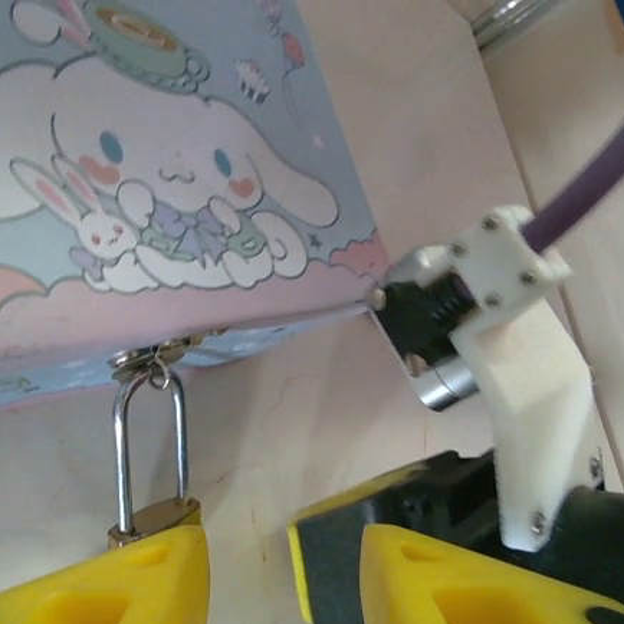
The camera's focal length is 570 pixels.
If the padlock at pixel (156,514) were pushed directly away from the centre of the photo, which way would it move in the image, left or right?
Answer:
left
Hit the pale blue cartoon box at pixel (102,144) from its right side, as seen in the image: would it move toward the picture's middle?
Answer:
no
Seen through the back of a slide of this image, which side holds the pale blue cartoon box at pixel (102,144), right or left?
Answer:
right
